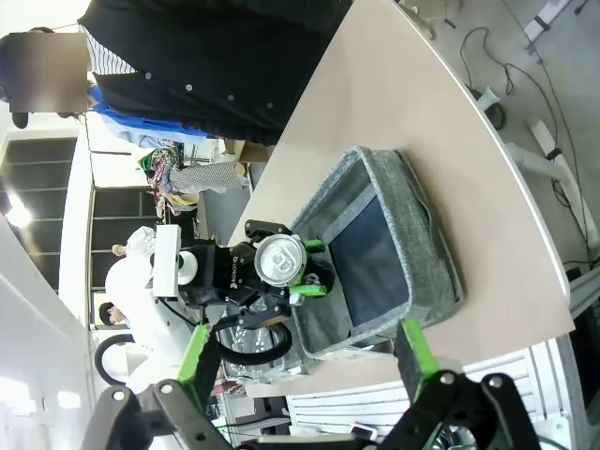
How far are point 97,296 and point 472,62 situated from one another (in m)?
6.71

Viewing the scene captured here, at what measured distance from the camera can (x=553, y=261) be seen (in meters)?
0.25

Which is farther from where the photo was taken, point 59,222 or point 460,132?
point 59,222

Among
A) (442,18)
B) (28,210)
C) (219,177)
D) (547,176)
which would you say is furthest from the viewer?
(28,210)

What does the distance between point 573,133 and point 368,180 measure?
0.84 meters

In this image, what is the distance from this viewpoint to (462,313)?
35.7 cm

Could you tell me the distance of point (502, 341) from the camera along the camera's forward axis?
30.5cm

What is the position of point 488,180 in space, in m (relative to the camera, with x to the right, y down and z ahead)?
(0.203, -0.055, 0.323)

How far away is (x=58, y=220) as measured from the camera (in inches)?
214.77

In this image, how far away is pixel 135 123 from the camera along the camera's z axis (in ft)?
5.02

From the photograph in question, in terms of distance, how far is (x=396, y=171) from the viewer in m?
0.39

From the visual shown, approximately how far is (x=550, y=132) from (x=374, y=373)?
3.110ft

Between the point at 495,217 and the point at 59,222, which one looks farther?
the point at 59,222

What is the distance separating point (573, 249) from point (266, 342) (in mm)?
959

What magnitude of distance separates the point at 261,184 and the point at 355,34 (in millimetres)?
525

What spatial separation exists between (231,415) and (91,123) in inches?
189.41

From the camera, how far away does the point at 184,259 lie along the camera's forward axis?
371 mm

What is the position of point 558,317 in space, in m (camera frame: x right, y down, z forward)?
(0.244, 0.081, 0.246)

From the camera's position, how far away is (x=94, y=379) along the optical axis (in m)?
4.86

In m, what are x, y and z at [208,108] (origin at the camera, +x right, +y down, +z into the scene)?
(-0.238, -0.319, 0.812)

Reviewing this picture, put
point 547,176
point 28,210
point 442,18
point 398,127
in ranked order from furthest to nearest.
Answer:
point 28,210 → point 442,18 → point 547,176 → point 398,127

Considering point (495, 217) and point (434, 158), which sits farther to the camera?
point (434, 158)

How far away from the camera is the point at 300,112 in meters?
0.72
